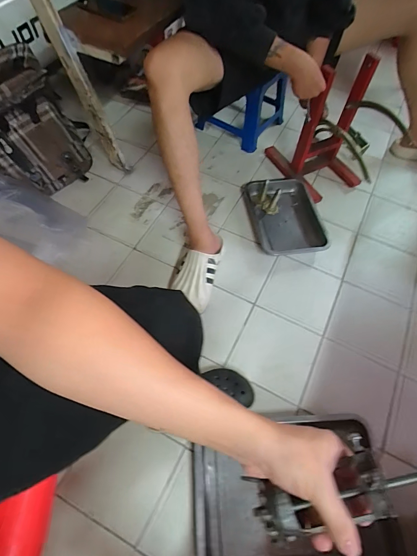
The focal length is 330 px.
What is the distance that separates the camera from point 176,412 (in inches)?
11.05

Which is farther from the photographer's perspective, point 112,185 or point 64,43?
point 112,185

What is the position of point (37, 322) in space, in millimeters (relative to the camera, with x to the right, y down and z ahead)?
(-127, 33, 249)

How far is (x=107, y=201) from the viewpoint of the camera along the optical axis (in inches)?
42.27

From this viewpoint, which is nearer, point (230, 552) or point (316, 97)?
point (230, 552)

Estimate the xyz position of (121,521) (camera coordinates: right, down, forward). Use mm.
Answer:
(-173, 483, 665)

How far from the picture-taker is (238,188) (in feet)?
3.62

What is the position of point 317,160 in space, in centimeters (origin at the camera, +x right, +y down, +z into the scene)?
(36.4, -39.3, 111.2)

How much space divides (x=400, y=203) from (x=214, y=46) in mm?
728

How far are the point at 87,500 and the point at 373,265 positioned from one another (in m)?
0.91

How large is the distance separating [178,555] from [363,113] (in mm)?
1421

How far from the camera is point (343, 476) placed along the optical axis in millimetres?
314

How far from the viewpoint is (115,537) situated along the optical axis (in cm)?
65.3

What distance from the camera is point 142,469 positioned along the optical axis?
2.315 feet

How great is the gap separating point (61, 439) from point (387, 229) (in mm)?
1019

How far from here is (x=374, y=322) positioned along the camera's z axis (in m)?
0.89

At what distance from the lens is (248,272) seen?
936 mm

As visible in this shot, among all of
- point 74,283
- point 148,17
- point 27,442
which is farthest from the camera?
point 148,17

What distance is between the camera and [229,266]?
3.100ft

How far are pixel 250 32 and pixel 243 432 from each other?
32.16 inches

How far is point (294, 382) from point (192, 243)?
0.44 meters

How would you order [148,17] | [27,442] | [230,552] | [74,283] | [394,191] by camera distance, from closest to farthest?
[74,283]
[27,442]
[230,552]
[148,17]
[394,191]

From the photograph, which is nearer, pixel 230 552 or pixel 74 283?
pixel 74 283
